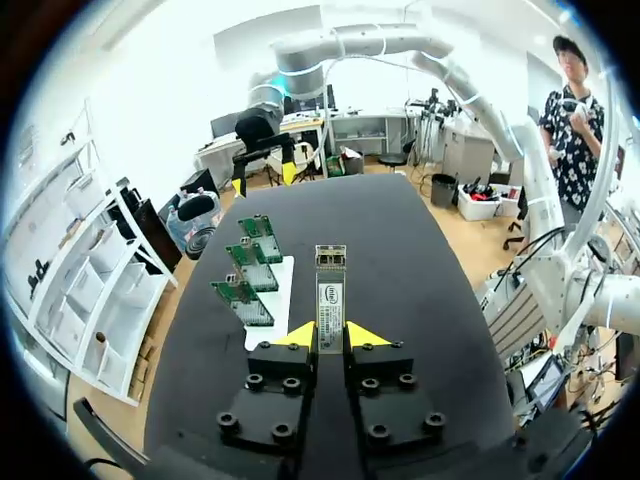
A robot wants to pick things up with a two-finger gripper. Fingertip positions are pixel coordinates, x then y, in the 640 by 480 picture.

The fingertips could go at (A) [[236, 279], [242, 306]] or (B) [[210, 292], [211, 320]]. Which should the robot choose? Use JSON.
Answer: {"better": "A", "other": "slips"}

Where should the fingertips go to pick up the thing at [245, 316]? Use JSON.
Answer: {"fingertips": [[213, 292], [260, 287]]}

